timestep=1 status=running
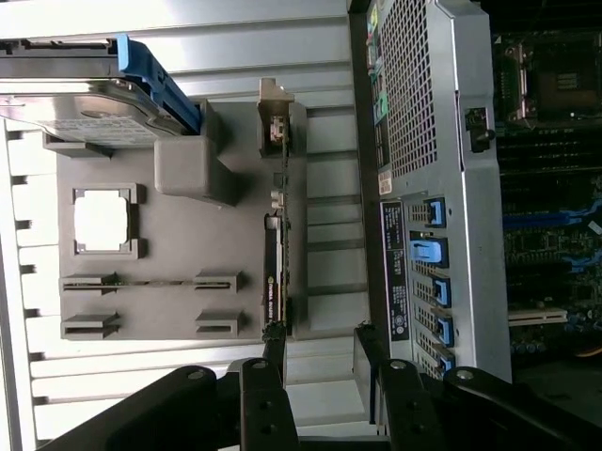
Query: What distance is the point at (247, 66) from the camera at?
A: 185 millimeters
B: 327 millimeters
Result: B
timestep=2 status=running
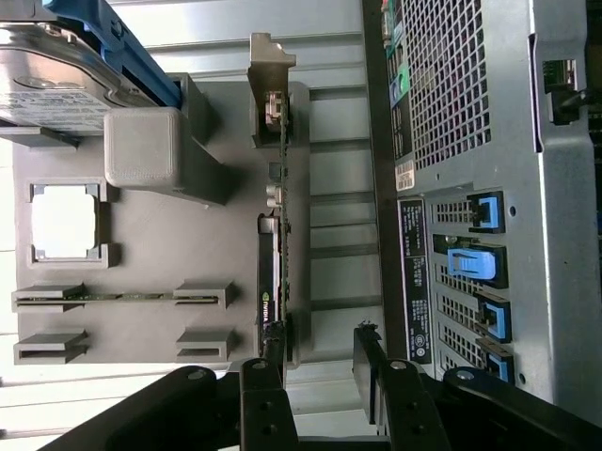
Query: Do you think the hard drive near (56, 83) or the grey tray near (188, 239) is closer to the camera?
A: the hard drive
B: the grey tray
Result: A
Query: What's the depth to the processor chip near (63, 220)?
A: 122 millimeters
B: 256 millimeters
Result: B
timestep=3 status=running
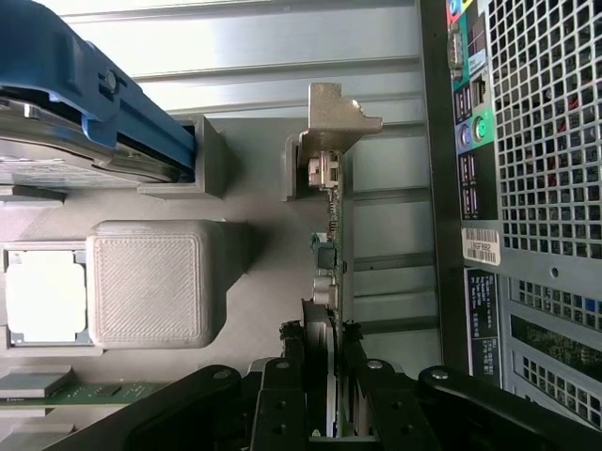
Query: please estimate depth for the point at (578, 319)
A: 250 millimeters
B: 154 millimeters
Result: B
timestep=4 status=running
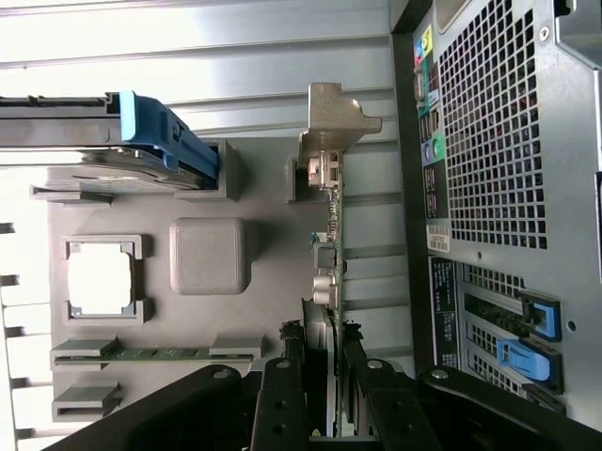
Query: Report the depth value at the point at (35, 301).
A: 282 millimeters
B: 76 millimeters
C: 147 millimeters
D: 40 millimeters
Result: A
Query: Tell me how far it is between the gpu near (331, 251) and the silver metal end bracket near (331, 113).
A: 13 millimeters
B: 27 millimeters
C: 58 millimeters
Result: C
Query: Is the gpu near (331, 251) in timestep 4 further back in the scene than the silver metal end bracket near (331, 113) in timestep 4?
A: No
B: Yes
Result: B
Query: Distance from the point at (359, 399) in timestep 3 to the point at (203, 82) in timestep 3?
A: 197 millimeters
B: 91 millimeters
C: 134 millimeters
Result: A
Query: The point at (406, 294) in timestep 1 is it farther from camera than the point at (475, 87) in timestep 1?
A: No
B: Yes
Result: B
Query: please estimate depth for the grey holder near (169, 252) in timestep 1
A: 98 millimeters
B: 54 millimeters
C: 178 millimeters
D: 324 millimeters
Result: D
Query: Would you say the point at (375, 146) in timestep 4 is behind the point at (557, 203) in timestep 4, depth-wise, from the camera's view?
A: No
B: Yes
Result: B
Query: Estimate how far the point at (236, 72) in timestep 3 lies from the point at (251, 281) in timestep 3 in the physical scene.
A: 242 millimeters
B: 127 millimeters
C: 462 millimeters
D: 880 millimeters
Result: B
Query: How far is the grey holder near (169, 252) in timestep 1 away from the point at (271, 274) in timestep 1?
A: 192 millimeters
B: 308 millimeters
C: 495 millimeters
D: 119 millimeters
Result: D
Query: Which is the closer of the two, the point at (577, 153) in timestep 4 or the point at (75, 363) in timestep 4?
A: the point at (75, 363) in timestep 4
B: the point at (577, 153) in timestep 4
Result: B
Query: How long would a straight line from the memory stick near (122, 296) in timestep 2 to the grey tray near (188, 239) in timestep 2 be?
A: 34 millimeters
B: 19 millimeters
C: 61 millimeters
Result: C
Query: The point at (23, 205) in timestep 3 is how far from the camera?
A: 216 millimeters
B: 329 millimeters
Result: A
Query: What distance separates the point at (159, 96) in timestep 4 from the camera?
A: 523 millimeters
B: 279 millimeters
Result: B
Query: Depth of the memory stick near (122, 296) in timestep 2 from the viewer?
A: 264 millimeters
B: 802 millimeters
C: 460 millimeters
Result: A
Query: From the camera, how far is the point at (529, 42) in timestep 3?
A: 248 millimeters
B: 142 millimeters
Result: B
